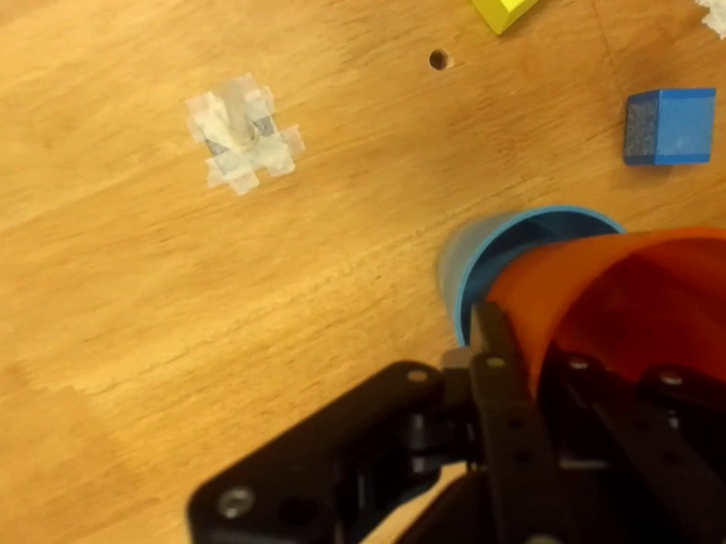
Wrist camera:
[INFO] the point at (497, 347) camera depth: 13.5 cm
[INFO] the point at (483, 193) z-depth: 27.7 cm
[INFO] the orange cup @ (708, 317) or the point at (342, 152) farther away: the point at (342, 152)
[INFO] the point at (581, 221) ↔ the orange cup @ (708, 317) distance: 6.6 cm
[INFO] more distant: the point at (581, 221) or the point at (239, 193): the point at (239, 193)
